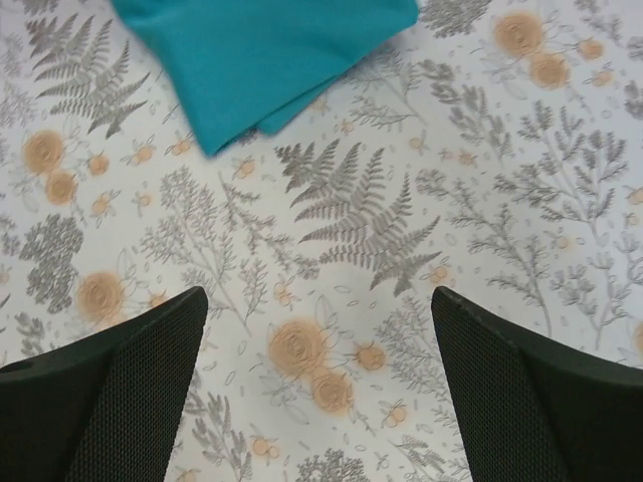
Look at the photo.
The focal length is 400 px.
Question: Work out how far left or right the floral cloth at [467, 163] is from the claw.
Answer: right: 0.116m

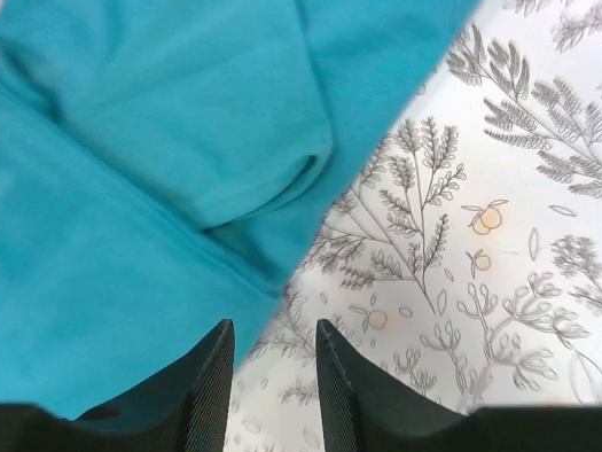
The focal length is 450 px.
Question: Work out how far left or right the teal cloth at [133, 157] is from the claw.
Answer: left: 0.072m

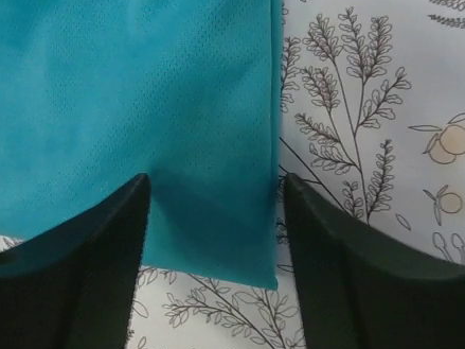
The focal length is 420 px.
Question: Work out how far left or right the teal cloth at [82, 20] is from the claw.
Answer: left: 0.053m

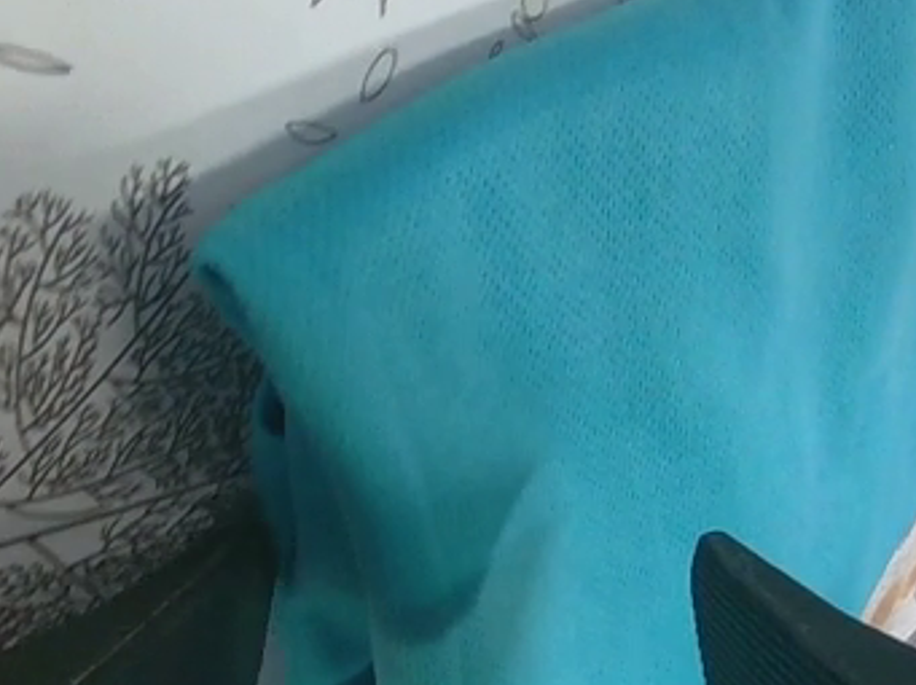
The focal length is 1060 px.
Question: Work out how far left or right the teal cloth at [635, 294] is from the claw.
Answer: right: 0.025m

